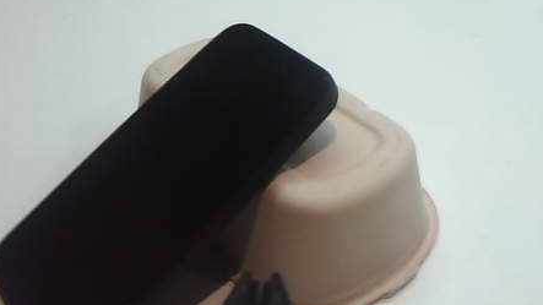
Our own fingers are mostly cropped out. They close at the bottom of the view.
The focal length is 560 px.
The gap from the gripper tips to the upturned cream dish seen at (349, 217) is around 13.9 centimeters.
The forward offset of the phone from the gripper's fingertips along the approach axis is 11.1 centimeters.
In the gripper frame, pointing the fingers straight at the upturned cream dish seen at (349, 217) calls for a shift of 2.1 centimeters to the right and 8.8 centimeters down.
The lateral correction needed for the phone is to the left.
